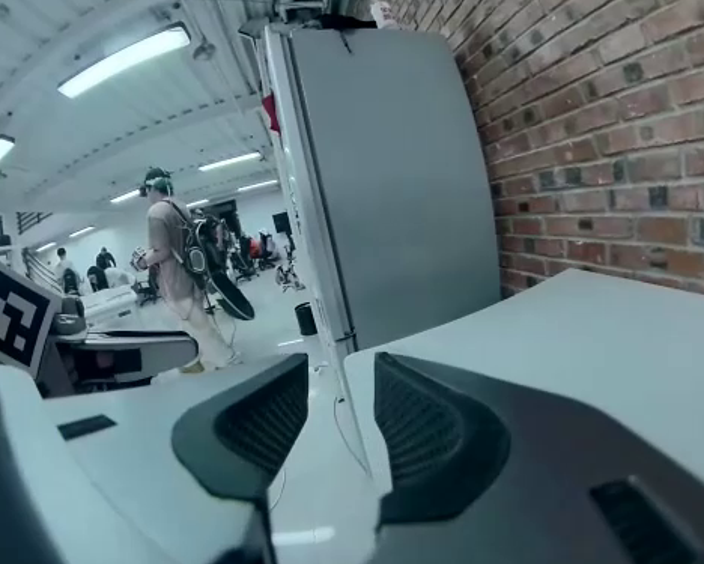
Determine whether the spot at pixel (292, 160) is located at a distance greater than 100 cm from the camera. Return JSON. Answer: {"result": false}
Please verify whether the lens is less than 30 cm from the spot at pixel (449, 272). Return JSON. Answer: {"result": false}
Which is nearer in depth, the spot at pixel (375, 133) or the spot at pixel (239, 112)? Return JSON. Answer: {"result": "spot at pixel (375, 133)"}
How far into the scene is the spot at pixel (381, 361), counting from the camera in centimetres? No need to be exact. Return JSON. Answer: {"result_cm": 10}
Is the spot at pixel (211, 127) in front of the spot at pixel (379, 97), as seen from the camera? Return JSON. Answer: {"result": false}
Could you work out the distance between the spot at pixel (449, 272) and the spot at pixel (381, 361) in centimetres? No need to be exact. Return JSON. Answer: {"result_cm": 57}
